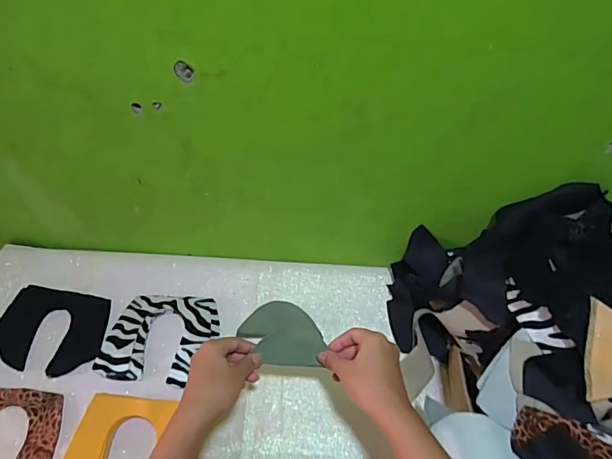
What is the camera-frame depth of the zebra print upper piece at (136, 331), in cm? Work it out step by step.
Edge pixels: (105, 336), (219, 336)
Real size across the view ≈ 15.9 cm
Size in pixels = 219 - 105 = 114 px
Focal length ≈ 440 px
Distance from the camera = focal length × real size / size in pixels = 440 × 15.9 / 114 = 61.4 cm
